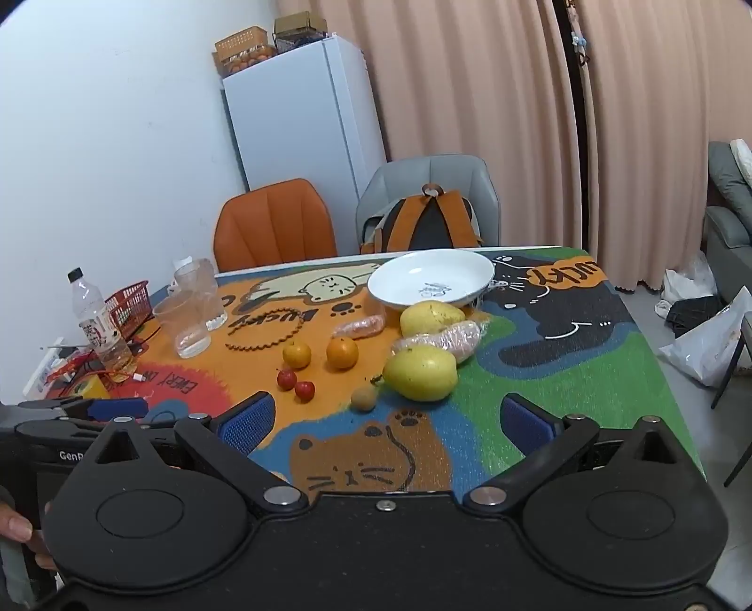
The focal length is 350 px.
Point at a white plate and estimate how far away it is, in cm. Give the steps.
Location: (452, 277)
Edge pixels: (368, 281), (493, 275)
Apparent span = √((493 − 368)² + (281 − 275)²) = 125 px
Actual span ≈ 20.3 cm
Depth = focal length × actual span / apparent span = 350 × 20.3 / 125 = 56.8 cm
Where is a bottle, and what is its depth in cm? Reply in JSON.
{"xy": [90, 308], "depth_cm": 44.7}
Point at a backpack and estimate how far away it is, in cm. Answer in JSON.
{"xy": [424, 221], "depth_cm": 98.4}
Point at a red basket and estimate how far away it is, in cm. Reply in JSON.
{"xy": [129, 306], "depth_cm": 73.1}
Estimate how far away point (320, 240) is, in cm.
130.1
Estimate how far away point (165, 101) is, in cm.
90.6
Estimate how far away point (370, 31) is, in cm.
131.7
